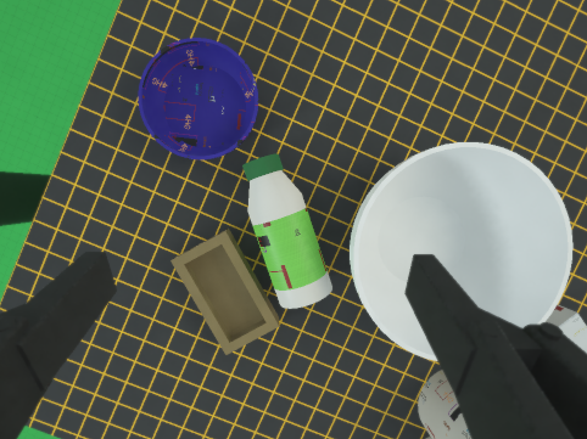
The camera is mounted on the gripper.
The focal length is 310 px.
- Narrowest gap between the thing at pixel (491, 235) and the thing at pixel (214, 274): 7 centimeters
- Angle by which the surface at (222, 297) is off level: 0°
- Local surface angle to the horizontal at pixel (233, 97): 0°
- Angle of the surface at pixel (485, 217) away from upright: 44°
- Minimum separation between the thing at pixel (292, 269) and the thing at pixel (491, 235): 2 centimeters
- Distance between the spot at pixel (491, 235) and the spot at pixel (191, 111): 27 centimeters
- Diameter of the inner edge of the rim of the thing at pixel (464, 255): 15 centimeters
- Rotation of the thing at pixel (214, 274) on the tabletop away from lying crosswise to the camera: 62°
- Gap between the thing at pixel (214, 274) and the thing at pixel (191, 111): 6 centimeters
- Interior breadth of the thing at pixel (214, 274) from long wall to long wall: 3 centimeters
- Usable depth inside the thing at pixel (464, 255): 6 centimeters
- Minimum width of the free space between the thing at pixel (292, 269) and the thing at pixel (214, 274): 1 centimeter
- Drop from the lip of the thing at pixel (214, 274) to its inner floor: 1 centimeter
